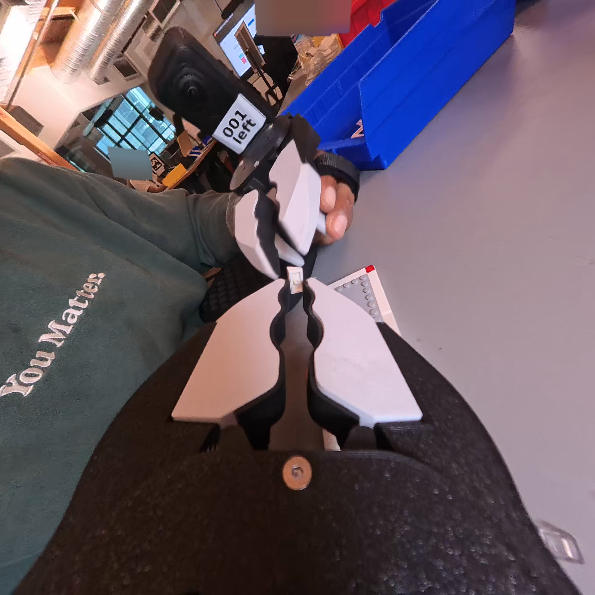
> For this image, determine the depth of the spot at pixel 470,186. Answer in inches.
9in
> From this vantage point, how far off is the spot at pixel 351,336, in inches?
3in
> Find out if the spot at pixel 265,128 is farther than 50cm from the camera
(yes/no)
No
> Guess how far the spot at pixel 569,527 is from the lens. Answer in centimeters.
10cm
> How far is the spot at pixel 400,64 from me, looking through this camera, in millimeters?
264mm
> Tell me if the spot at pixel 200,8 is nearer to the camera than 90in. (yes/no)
No
